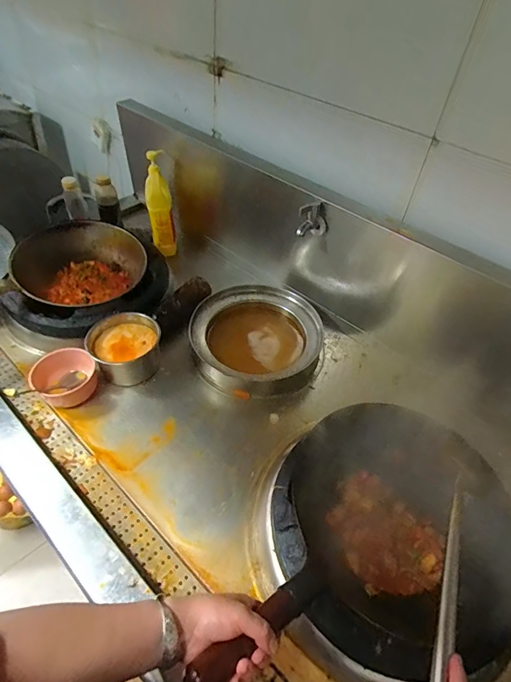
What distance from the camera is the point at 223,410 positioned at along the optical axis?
858 millimetres

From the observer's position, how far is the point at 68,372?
87.9 centimetres

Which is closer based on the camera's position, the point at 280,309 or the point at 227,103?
the point at 280,309

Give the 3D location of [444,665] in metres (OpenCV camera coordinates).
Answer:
(0.197, 0.338, 0.417)

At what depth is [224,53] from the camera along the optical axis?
100.1cm

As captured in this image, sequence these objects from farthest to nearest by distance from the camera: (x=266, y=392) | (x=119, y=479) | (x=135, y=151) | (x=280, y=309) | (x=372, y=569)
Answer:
(x=135, y=151), (x=280, y=309), (x=266, y=392), (x=119, y=479), (x=372, y=569)

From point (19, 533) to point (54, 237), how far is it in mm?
970

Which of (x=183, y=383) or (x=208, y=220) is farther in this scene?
(x=208, y=220)

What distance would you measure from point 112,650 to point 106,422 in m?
0.51

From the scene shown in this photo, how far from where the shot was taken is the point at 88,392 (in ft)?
2.77

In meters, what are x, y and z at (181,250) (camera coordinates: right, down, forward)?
(-0.242, -0.295, 1.300)

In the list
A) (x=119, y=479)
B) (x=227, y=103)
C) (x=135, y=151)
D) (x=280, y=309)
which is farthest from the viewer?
(x=135, y=151)

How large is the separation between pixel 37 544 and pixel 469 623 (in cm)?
131.2

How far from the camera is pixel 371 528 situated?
0.65 m

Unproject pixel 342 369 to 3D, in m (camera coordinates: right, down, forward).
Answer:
(0.207, 0.069, 0.952)

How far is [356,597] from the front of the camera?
1.829 feet

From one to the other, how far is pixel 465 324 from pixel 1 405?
3.353 ft

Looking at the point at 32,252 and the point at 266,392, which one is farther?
the point at 32,252

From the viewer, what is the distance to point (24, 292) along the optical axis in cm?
89.6

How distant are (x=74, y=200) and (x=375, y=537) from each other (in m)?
1.16

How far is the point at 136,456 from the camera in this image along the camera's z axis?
777mm

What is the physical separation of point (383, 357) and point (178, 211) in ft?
2.54

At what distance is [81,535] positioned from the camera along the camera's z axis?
0.63 meters
